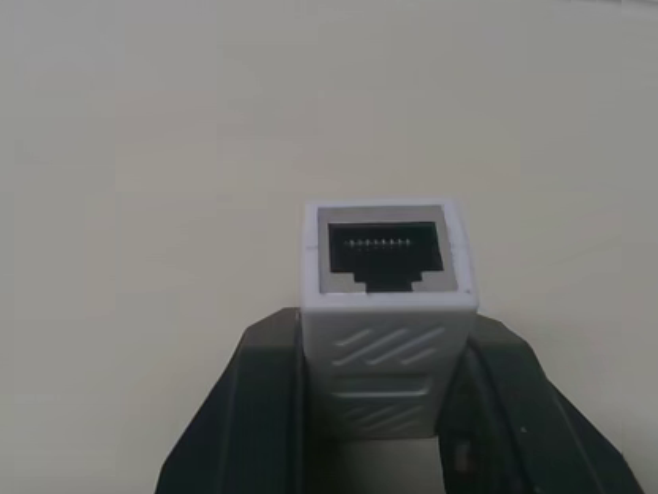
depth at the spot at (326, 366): 3.1 inches
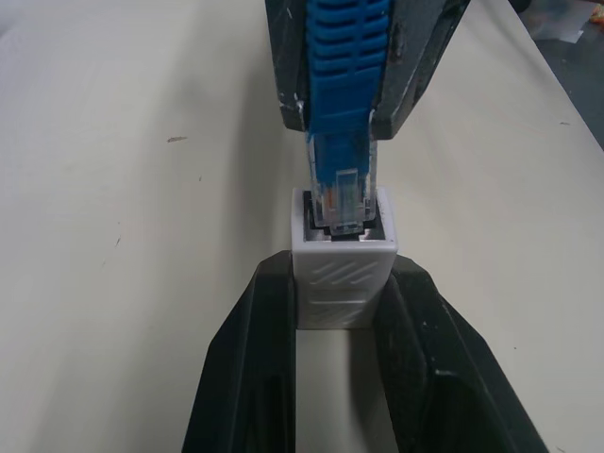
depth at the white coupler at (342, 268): 3.0 inches
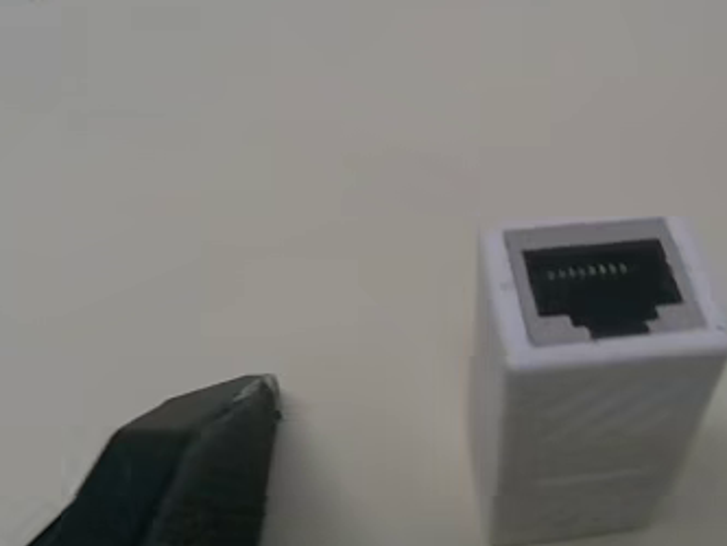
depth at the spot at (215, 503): 3.0 inches
